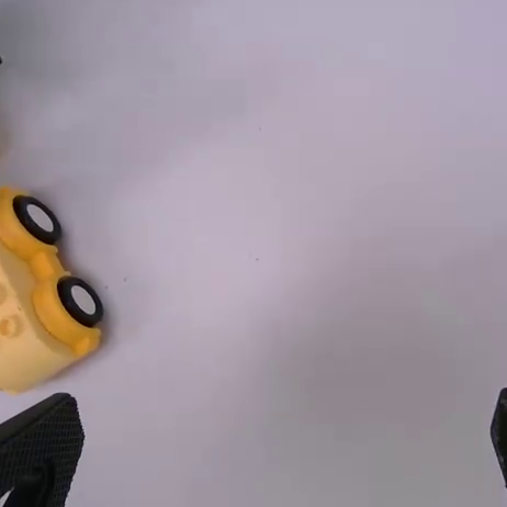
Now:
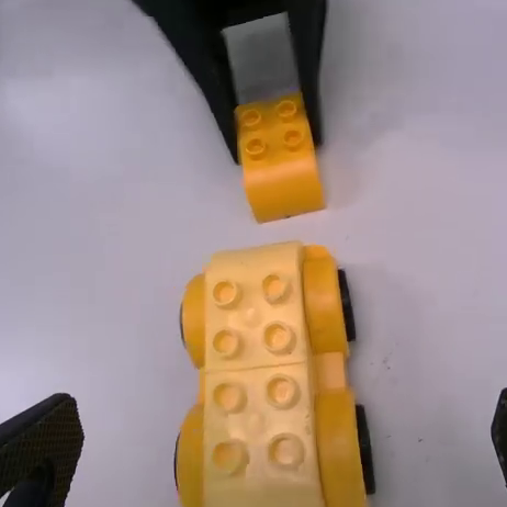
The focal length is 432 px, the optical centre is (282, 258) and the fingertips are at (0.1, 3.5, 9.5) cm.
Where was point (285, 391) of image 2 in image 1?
out of view
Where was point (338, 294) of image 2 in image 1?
[17, 220]
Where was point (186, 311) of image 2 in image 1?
out of view
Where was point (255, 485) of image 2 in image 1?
[0, 351]
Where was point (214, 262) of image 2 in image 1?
out of view
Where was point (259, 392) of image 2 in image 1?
out of view
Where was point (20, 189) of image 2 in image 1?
out of view
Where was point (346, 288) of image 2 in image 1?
[39, 206]
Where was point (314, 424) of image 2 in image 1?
[24, 303]
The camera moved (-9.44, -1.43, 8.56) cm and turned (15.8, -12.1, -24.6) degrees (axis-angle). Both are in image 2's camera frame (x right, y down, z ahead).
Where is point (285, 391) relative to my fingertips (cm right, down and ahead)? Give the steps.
In image 1: out of view, so can't triangulate
Estimated depth ~ 12.4 cm
Right of the camera = (x - centre x) * depth / focal length = (285 - 282) * 12.4 / 432 = 0.1 cm
Down from the camera = (y - centre y) * depth / focal length = (391 - 258) * 12.4 / 432 = 3.8 cm
Offset = (right, down, depth) - fingertips = (0.1, 3.8, 12.4) - (0.1, 3.5, 9.5) = (0.0, 0.3, 2.9) cm
Between the fingers? no
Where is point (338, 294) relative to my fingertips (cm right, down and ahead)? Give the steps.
In image 1: (17, 220)
Lens distortion: small
Corrected for the turn = (17, 220) rotated by (-15.8, 12.1, 24.6) degrees = (142, 257)
Shift in x = 142 - 338 = -196 px
Pixels from centre = 142 - 282 = -140 px
Depth = (focal length * move right - pixels from centre * move ahead) / shift = (432 * (-9.44) - (-140) * 8.56) / (-196) = (-4078.08 - (-1198.4)) / (-196) = -2879.68 / (-196) = 14.7 cm
Right of the camera = (x - centre x) * depth / focal length = (338 - 282) * 14.7 / 432 = 1.9 cm
Down from the camera = (y - centre y) * depth / focal length = (294 - 258) * 14.7 / 432 = 1.2 cm
Offset = (right, down, depth) - fingertips = (1.9, 1.2, 14.7) - (0.1, 3.5, 9.5) = (1.8, -2.3, 5.2) cm
Between the fingers? no
